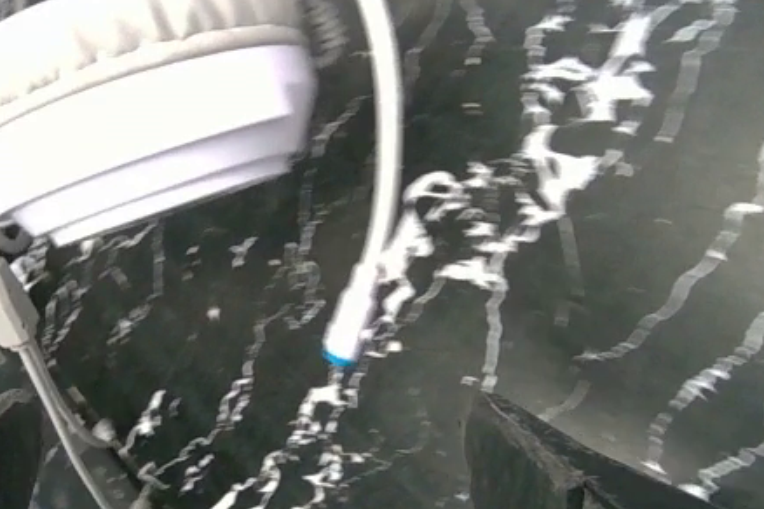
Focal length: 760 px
[INFO] distance from fingertips to the ear cup at (136,23): 9 cm
[INFO] the big white headphones offset left or right: 3 cm to the left
[INFO] range to the big white headphones: 18 cm
